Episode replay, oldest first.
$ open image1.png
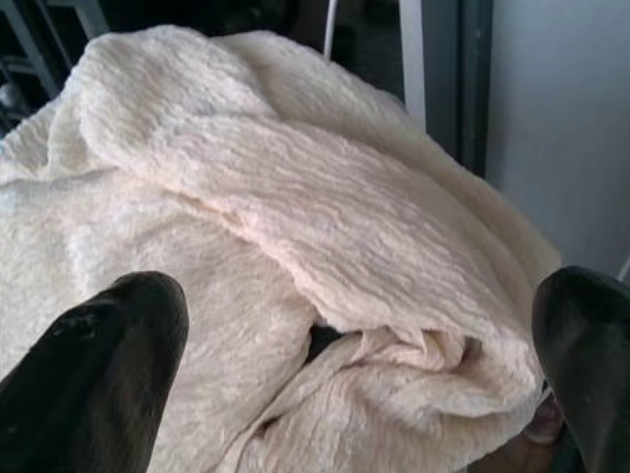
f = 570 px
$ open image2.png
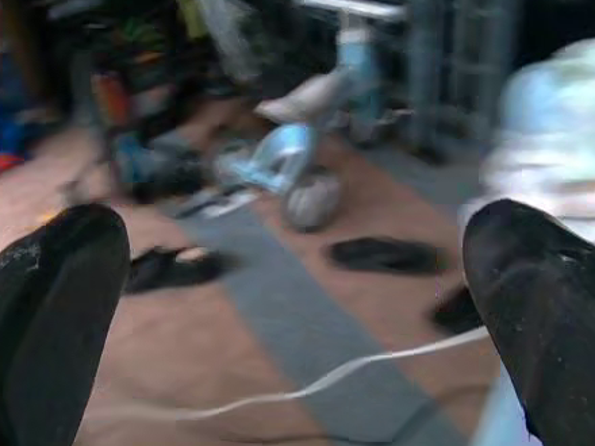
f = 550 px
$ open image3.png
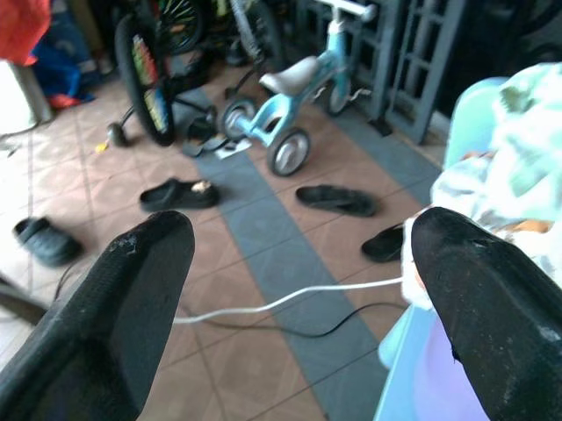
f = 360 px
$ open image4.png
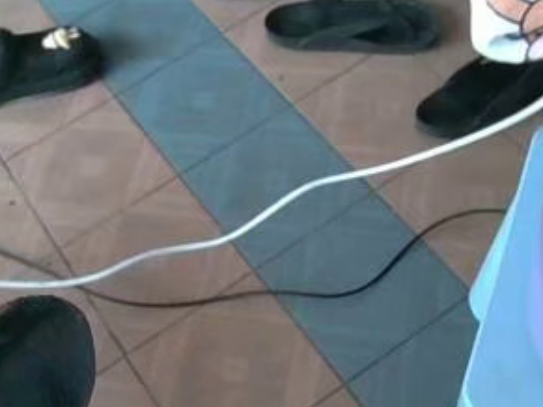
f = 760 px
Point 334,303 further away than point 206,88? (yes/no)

No

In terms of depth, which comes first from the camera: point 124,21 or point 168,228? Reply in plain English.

Point 168,228, it seems.

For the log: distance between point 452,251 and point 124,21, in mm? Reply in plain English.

Straight line: 615mm.

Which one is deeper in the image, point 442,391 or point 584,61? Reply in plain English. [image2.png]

My answer is point 442,391.

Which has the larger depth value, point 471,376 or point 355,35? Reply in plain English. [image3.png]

Looks like point 355,35.

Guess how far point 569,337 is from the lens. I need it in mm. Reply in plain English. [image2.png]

Looks like 73mm.

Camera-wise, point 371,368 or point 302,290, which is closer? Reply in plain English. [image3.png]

The nearer one is point 371,368.

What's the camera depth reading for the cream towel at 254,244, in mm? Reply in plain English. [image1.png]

Roughly 210mm.

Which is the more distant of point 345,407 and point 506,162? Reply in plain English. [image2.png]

That's point 345,407.

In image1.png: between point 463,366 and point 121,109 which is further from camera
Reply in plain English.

Farther: point 121,109

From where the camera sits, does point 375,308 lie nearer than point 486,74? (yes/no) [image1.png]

Yes

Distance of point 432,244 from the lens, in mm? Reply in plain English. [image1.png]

Looks like 188mm.

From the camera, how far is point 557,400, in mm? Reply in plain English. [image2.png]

That's 77mm.

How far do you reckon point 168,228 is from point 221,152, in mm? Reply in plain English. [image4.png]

About 129mm apart.

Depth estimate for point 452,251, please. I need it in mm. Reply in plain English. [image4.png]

905mm or so.

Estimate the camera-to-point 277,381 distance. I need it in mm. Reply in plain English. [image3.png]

I'd say 790mm.

